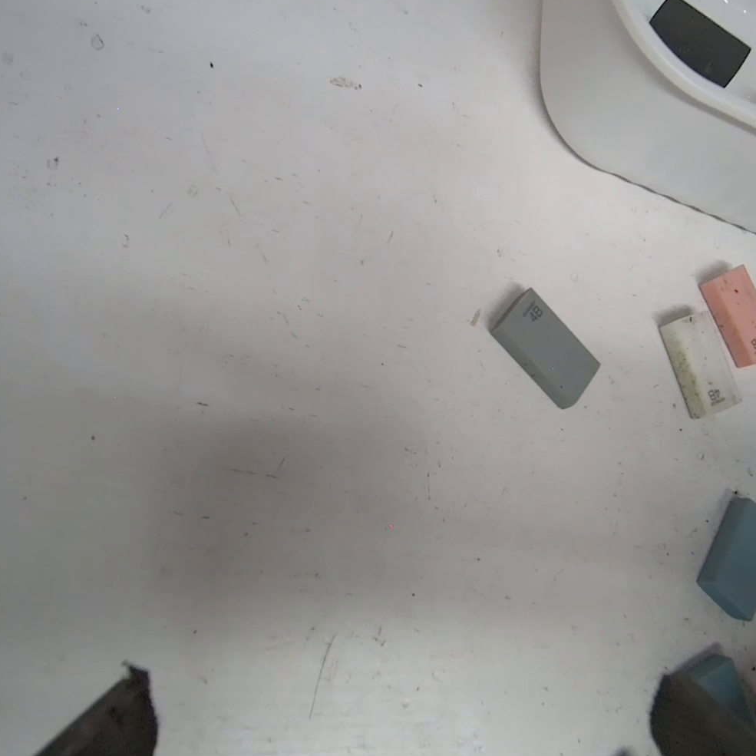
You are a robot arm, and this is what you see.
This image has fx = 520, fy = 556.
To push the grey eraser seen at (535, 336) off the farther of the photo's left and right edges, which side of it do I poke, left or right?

right

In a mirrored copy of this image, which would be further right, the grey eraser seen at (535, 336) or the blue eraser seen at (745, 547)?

the grey eraser

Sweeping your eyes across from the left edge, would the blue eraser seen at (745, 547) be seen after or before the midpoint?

after

